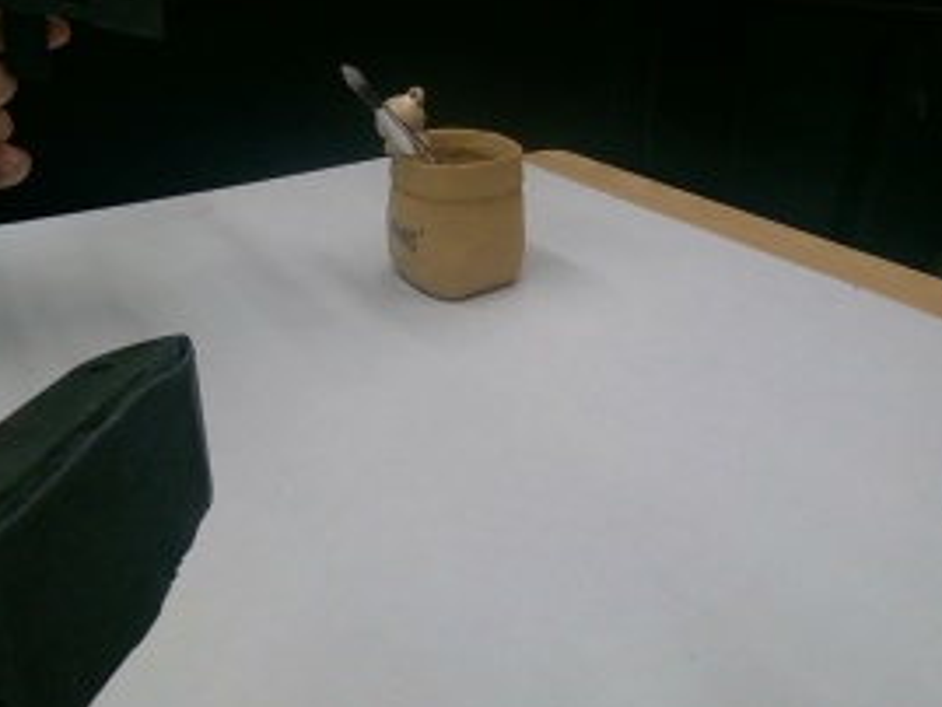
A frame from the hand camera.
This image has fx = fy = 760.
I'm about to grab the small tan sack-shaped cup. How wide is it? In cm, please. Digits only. 7.3
